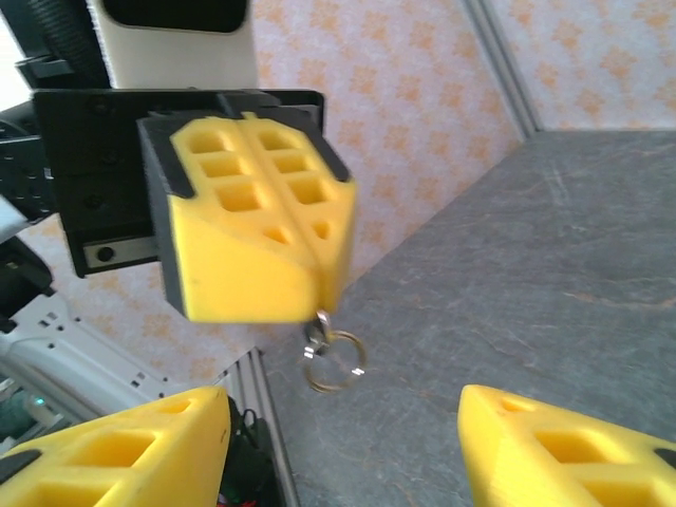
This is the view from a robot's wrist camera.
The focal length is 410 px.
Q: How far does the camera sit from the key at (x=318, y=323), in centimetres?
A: 9.8 centimetres
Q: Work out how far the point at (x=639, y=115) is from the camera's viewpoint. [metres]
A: 0.651 metres
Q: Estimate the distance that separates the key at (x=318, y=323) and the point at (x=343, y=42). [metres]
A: 0.731 metres
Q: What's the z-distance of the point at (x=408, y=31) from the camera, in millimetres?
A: 750 millimetres
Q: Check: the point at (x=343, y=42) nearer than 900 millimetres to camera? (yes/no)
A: yes
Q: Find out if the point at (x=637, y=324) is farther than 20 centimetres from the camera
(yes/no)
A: yes
